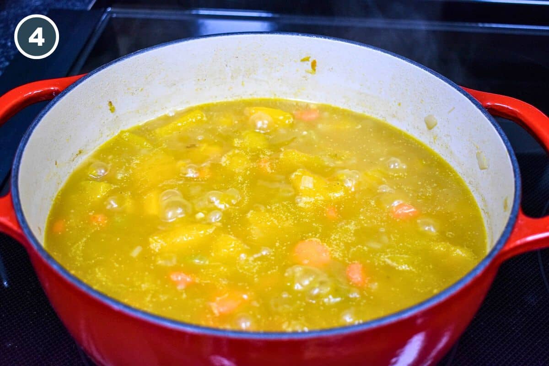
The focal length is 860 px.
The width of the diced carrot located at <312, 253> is 22 mm.
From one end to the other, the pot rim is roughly 243 mm.
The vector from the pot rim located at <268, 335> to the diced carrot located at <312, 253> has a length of 126 mm.
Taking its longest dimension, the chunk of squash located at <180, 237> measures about 42 mm.
